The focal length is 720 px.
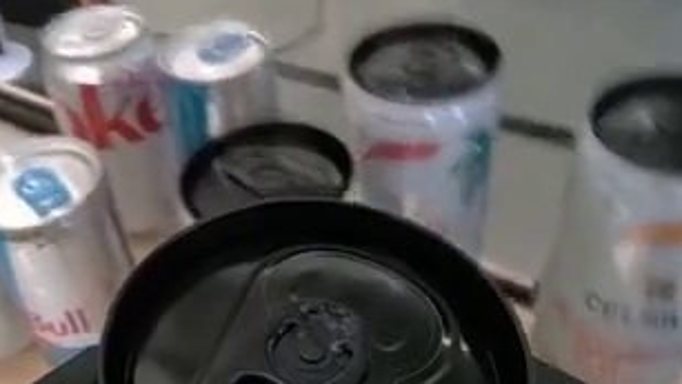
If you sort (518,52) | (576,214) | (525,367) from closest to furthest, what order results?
(525,367) → (576,214) → (518,52)

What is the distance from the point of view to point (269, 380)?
0.280 ft

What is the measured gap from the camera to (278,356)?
89mm

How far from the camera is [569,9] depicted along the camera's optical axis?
7.585 feet

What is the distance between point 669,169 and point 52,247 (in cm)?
20.0

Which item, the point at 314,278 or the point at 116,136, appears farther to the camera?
the point at 116,136

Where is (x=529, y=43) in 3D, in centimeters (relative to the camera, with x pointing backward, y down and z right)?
(-218.9, -41.6, 52.3)

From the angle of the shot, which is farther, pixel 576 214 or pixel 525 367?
pixel 576 214

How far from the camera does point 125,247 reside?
0.28 m

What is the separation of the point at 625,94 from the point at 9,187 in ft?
0.71

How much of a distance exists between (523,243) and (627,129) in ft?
4.54

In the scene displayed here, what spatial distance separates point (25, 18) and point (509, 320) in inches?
104.06

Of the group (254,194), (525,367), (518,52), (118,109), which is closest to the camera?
(525,367)

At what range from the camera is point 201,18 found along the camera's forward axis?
8.181 feet

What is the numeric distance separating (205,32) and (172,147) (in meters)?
0.09

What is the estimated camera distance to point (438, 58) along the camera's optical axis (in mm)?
270

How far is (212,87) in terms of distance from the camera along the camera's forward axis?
31.1 centimetres

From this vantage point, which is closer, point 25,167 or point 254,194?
point 254,194

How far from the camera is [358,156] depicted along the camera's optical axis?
271 millimetres

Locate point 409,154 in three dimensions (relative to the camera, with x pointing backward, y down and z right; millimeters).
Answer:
(-259, -13, 23)

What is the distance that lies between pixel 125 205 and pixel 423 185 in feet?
0.68

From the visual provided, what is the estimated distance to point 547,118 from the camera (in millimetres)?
1903

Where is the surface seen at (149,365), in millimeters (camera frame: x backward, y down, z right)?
(-89, 22, -25)
